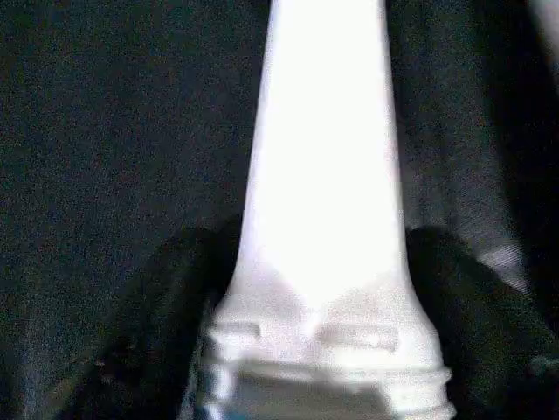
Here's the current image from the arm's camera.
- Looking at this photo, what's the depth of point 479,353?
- around 64 millimeters
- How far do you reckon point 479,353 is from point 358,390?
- around 24 millimeters
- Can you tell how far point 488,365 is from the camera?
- around 62 millimeters
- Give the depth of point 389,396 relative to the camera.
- around 63 millimeters
